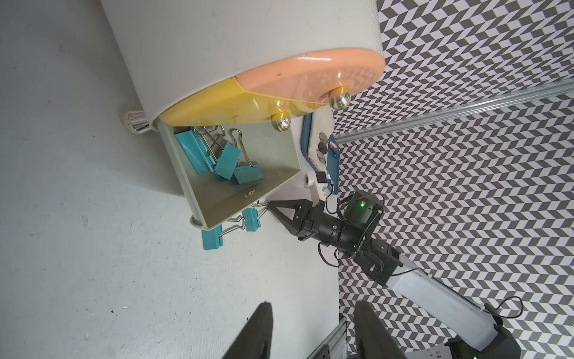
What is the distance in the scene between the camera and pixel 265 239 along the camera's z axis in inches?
16.51

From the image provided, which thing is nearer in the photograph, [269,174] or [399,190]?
[269,174]

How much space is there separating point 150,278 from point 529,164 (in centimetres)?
102.1

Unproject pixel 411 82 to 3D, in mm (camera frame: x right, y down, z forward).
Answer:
(354, -318, 638)

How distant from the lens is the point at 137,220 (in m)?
0.22

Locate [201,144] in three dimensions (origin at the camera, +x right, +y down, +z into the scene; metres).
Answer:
(-0.129, -0.054, 0.261)

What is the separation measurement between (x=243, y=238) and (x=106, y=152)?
221mm

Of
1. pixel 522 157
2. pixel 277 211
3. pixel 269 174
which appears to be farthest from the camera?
pixel 522 157

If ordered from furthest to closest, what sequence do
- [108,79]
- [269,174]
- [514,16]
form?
1. [514,16]
2. [269,174]
3. [108,79]

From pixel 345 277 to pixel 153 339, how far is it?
2.453 ft

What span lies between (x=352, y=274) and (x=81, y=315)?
0.82m

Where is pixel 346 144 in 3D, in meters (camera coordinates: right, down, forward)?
(0.222, -0.195, 0.948)

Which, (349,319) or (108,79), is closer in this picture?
(108,79)

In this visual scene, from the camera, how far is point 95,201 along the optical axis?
193mm

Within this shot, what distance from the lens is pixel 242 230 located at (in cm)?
36.1

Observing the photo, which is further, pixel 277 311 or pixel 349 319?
pixel 349 319

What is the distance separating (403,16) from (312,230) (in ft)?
1.62

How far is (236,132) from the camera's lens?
0.33m

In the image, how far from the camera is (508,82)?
63.7 cm

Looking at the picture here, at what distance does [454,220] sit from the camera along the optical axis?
717 mm

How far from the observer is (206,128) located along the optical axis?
0.947 feet

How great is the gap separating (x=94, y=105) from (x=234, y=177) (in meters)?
0.17

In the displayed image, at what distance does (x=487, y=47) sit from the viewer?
523 mm
